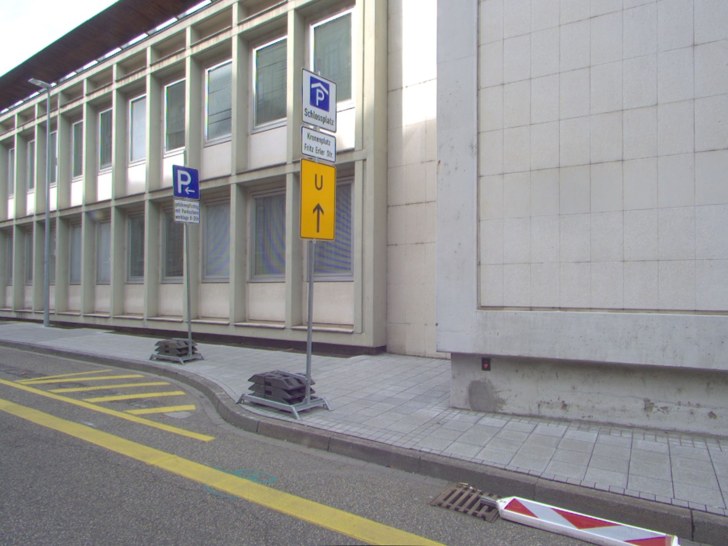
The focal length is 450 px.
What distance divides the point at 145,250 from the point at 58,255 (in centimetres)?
403

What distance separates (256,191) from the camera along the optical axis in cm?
1157

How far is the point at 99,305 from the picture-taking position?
15804mm

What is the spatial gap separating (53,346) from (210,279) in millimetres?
3966

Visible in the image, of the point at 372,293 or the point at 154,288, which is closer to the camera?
the point at 372,293

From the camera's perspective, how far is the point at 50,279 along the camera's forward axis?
16.8 meters

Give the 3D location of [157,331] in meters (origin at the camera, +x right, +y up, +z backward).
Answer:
(-6.24, -1.72, -13.59)

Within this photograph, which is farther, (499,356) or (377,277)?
(377,277)

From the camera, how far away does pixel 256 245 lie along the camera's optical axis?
38.2 feet

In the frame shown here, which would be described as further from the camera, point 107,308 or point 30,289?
point 30,289

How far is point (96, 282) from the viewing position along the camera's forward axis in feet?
52.6

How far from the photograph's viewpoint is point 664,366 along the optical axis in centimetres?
433

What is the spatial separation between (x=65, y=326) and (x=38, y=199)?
5688 mm

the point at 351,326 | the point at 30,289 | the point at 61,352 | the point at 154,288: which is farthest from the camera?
the point at 30,289

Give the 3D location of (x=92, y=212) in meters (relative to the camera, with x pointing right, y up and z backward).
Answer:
(-9.58, 2.04, -15.99)

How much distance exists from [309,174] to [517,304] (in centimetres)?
277

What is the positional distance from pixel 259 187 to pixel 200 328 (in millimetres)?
4013

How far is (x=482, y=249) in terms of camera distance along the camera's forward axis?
5.28 meters

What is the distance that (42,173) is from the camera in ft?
59.7

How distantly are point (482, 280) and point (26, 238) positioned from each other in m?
21.2

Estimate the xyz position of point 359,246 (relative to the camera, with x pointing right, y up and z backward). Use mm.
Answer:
(-98, 530, -9341)

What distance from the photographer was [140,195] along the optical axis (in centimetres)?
1401

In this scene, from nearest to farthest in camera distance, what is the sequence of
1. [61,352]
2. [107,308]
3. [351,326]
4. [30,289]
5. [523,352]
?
[523,352], [351,326], [61,352], [107,308], [30,289]
